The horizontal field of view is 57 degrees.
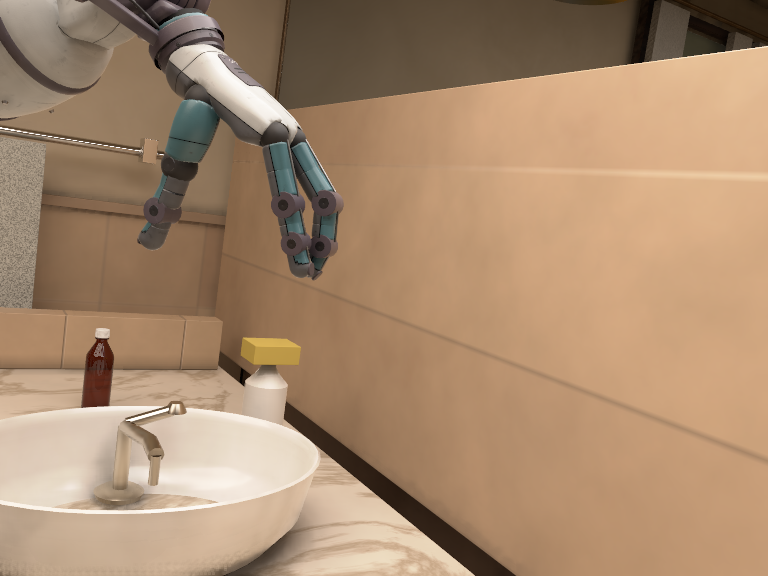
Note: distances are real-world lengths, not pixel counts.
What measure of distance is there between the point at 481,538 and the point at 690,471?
1.330 ft

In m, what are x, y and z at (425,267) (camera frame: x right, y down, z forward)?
(0.076, -0.038, 1.295)

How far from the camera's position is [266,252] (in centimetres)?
195.4

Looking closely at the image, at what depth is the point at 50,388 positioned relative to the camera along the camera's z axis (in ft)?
5.310

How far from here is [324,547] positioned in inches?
41.34

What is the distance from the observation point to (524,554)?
1032 millimetres

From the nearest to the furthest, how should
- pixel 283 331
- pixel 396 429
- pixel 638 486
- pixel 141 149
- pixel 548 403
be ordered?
1. pixel 638 486
2. pixel 548 403
3. pixel 396 429
4. pixel 283 331
5. pixel 141 149

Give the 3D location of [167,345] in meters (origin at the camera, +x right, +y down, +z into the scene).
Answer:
(-0.586, 0.156, 1.911)

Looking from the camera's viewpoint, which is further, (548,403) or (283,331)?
(283,331)

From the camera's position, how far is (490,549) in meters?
1.096

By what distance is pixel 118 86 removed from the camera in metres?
2.132

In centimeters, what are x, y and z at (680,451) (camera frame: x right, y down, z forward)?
(34.7, 19.2, 82.7)

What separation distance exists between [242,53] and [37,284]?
0.967 m

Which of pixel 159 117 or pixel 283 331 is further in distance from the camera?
pixel 159 117

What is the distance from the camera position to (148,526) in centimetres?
81.8

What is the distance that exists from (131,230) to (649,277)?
68.03 inches

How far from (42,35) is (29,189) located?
57.50 inches

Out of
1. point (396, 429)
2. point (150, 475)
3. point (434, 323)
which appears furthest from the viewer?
point (396, 429)

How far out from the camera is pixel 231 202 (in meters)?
2.229

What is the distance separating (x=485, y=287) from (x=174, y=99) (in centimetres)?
147.8

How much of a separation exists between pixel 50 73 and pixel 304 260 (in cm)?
30.2

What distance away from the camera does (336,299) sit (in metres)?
1.584
